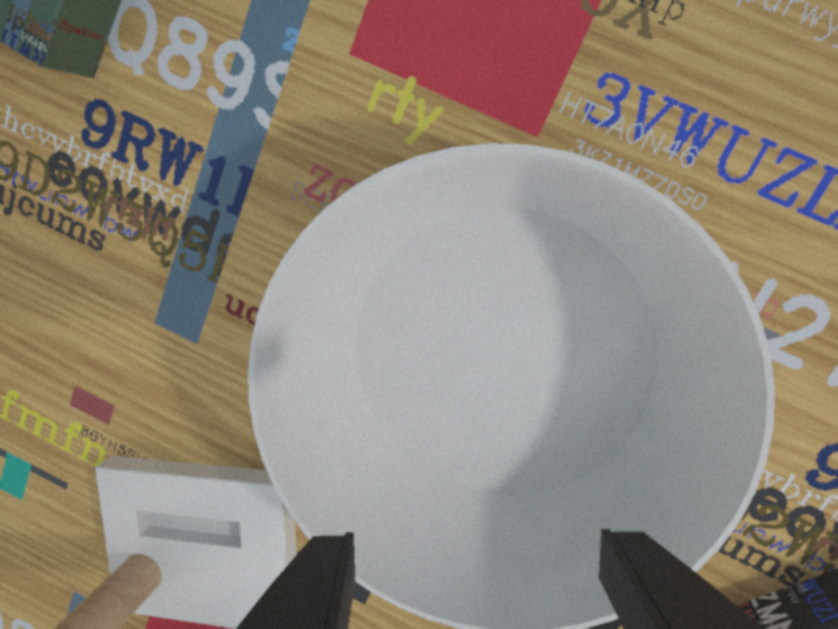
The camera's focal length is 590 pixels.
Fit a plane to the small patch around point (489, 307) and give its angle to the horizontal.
0 deg
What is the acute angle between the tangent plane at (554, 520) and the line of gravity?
31 deg
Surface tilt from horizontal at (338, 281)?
61 deg
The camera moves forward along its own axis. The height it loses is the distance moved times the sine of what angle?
73 deg
